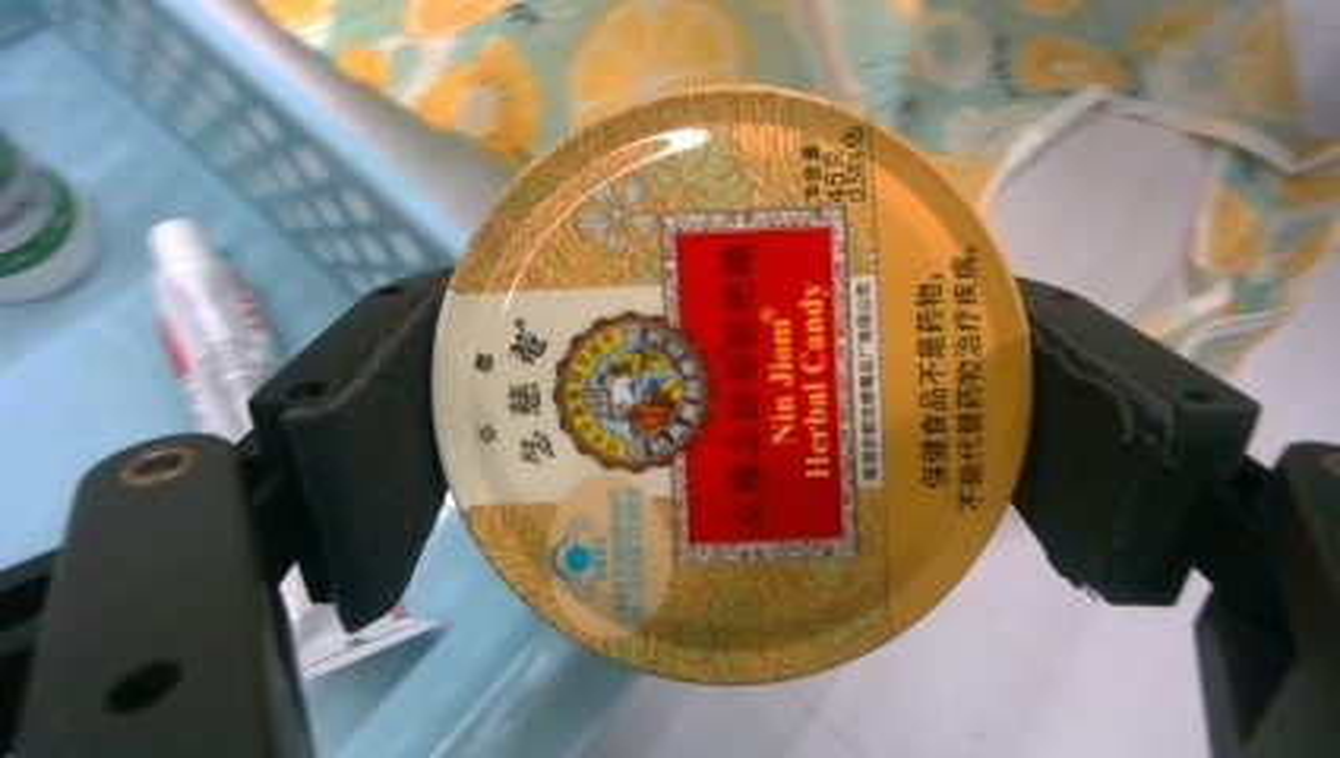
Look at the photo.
1. What gripper opening do I need for the round gold candy tin? Tell me briefly.
Width-wise, the round gold candy tin comes in at 6.3cm.
2. Which is at less depth: the round gold candy tin or the white tube? Answer in a sentence.
Of the round gold candy tin and the white tube, the lower depth value goes to the round gold candy tin.
